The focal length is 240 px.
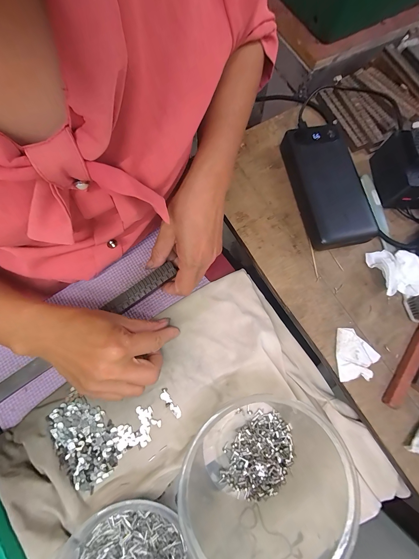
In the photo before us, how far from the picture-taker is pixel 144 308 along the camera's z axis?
294 millimetres

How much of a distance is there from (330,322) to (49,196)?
0.960 feet

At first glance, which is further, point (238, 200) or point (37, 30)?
point (238, 200)

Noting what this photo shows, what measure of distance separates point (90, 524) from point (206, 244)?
0.931 ft

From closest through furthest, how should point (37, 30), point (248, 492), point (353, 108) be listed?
point (37, 30), point (248, 492), point (353, 108)

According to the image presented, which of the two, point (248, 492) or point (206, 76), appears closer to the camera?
point (206, 76)

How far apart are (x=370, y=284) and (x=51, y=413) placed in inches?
14.99

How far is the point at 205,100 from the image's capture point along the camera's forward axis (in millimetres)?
195

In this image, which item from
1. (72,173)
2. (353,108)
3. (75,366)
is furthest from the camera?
(353,108)

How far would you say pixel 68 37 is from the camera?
0.119 meters

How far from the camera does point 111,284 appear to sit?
0.983 feet

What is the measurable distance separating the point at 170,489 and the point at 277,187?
1.198 ft

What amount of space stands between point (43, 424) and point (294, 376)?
274 millimetres

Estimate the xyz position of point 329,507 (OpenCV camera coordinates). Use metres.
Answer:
(0.124, 0.235, 0.249)

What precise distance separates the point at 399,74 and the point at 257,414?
0.491 meters

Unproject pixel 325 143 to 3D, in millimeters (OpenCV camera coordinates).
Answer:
(141, -165, 294)

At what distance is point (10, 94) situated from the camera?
14.3 centimetres

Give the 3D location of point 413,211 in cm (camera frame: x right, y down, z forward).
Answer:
(25.1, -8.4, 29.8)

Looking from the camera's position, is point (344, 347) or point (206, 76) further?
point (344, 347)

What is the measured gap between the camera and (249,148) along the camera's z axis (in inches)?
12.74

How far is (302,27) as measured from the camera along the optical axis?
0.411 meters

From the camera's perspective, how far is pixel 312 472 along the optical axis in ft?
0.842

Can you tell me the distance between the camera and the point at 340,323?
0.883ft
